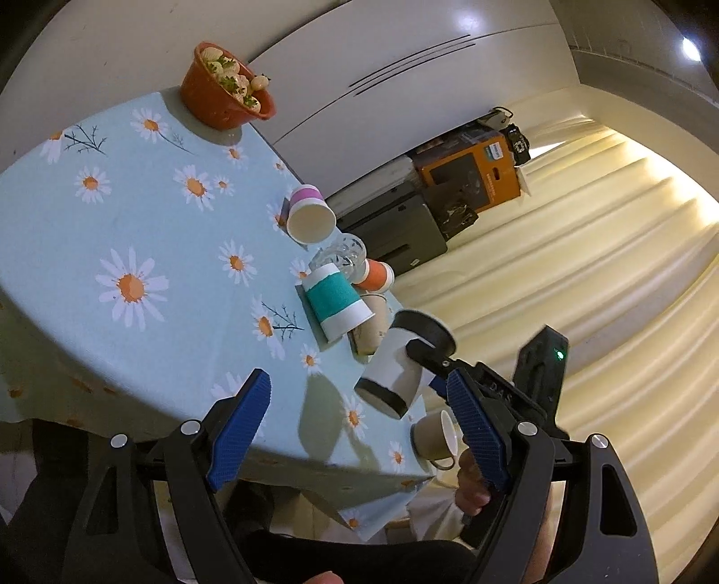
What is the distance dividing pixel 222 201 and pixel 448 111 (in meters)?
1.59

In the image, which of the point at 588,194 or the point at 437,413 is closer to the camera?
the point at 437,413

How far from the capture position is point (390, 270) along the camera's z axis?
0.58m

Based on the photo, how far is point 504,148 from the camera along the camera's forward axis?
1213 mm

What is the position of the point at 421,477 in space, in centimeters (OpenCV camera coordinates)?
(12.4, 36.0, 47.3)

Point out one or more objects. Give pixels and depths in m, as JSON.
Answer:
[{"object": "beige mug", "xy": [434, 434], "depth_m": 0.458}]

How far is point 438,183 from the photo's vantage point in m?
1.39

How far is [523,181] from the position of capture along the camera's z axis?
4.409 ft

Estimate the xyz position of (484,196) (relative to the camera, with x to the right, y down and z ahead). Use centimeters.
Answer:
(73.1, -61.8, 144.3)

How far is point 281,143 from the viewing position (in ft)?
4.61

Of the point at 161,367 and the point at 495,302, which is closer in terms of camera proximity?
the point at 161,367

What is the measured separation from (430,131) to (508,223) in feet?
2.35

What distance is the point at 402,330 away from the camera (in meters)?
0.26

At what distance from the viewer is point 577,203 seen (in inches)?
44.81

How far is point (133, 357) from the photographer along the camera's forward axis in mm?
137

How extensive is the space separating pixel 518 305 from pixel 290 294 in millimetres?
1102

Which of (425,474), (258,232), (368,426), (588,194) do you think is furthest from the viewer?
(588,194)

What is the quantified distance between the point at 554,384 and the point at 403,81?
1.63m
